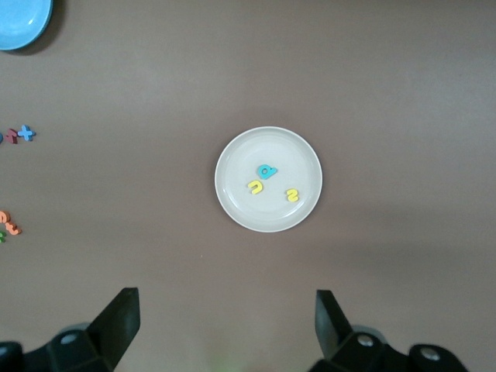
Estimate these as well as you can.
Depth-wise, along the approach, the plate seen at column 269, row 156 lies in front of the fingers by 41.2 cm.
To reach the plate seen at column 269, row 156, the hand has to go right.
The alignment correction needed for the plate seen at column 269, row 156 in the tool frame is 5.1 cm to the right and 6.9 cm up.
